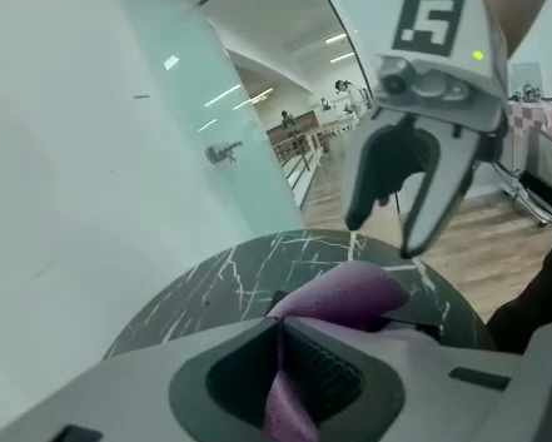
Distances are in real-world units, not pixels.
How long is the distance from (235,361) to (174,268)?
712mm

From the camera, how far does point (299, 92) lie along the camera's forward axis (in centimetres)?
386.1

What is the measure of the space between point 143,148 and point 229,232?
1.866 feet

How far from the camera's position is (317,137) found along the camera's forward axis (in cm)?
387.8

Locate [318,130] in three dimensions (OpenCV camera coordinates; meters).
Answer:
(0.913, -1.956, 3.817)

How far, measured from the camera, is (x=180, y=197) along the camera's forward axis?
76.8 cm

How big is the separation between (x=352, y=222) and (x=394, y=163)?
7.3 centimetres

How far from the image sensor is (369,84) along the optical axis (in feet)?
3.531

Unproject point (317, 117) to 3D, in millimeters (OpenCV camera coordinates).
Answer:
(909, -2317, 3854)

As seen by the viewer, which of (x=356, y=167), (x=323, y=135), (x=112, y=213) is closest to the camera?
(x=356, y=167)

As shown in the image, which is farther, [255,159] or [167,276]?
[255,159]

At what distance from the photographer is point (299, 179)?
3.174 meters

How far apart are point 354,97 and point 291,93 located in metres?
1.528

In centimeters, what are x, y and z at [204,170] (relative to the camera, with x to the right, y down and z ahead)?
(-36.5, -25.9, 92.2)

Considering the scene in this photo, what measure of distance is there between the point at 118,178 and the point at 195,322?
565mm

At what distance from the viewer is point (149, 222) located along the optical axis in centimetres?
62.3

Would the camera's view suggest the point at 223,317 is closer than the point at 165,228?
Yes

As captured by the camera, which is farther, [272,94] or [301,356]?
[272,94]

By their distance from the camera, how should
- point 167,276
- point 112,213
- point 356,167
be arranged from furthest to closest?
1. point 167,276
2. point 112,213
3. point 356,167

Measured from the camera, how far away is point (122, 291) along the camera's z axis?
18.77 inches

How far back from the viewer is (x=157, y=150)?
27.66 inches

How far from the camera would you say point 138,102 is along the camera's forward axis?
0.636m

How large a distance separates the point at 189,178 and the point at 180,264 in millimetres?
399
